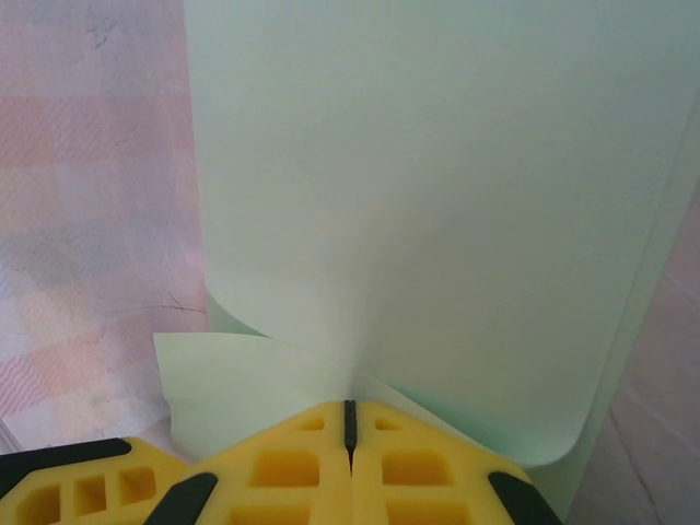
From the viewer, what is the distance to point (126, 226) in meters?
0.144

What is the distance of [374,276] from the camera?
81 millimetres

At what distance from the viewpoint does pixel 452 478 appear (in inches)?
2.51

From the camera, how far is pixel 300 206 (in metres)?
0.089

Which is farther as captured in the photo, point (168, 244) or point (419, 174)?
point (168, 244)

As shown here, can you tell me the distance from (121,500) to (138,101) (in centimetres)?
11.1

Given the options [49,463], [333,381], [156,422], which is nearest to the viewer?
[333,381]

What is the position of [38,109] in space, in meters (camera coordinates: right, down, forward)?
(-0.119, -0.060, 0.166)

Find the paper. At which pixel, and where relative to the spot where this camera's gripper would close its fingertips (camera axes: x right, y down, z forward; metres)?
(439, 186), offset (0.013, -0.047, -0.025)

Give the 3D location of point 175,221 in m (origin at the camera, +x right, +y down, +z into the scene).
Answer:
(-0.048, -0.012, 0.122)

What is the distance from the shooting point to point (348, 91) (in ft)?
0.243

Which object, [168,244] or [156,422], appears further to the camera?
[156,422]

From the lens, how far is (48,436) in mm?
329

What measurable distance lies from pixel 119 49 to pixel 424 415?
0.122 m

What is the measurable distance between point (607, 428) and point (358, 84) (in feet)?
0.215

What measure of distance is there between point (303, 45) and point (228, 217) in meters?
0.045

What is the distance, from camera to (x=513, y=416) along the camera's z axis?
70mm

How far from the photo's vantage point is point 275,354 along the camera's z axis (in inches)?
4.05
